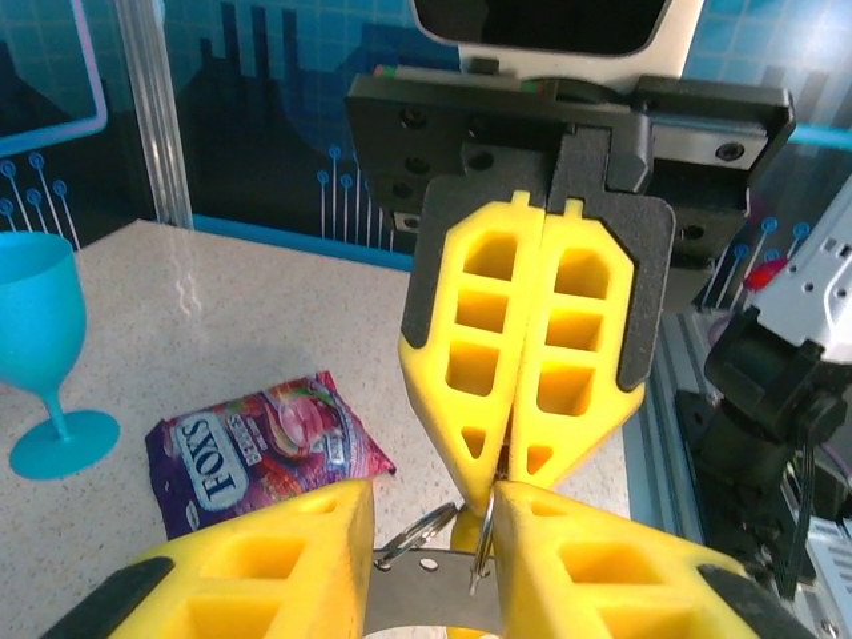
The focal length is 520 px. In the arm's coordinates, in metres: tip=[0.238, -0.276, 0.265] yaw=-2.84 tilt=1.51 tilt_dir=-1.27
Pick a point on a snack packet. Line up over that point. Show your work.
Snack packet: pixel (266, 439)
Where the gripper would land: (422, 594)
Error right in the picture ~ -0.113 m
Error up in the picture ~ 0.229 m
Picture right, in the arm's axes = (cos(yaw), sin(yaw)) = (cos(-2.84), sin(-2.84)) = (-0.955, -0.297)
Picture up, in the arm's axes = (-sin(yaw), cos(yaw)) = (0.297, -0.955)
Move = error right * picture right + error up * picture up = -0.113 * (-0.955, -0.297) + 0.229 * (0.297, -0.955) = (0.176, -0.185) m
Target = tip + move = (0.238, -0.276) + (0.176, -0.185) = (0.414, -0.461) m
Length of the move = sqrt(0.176**2 + (-0.185)**2) = 0.255 m
Lined up before the move (within 0.02 m)? 0.255 >= 0.02, so no
